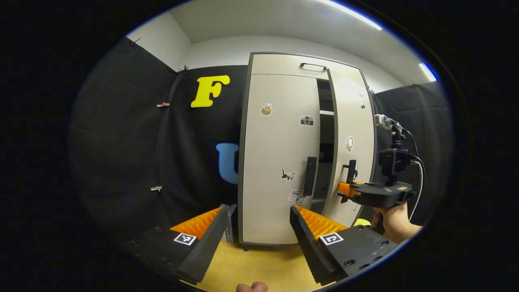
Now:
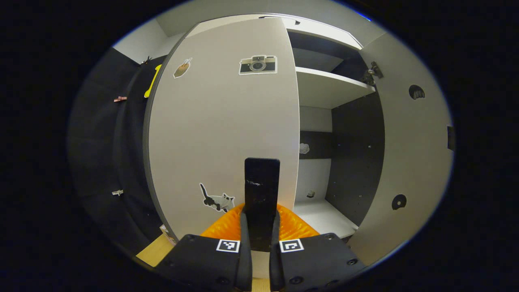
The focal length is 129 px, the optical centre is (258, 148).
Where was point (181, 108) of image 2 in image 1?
[269, 133]
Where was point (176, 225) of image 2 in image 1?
[250, 199]
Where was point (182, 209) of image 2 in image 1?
[261, 186]
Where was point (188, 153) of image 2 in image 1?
[273, 156]
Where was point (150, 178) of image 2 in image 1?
[242, 169]
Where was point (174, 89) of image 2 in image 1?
[261, 121]
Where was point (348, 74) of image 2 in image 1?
hidden
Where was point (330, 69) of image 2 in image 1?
hidden
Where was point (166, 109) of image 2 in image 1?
[258, 132]
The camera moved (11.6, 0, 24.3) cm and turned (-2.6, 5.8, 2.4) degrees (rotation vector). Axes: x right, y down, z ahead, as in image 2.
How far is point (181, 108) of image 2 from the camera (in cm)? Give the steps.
Match in image 1: (269, 133)
Lens distortion: too large to triangulate
Depth by eye ≈ 17.7 cm
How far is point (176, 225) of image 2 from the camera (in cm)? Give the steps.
Match in image 1: (250, 199)
Lens distortion: too large to triangulate
Depth by eye ≈ 19.3 cm
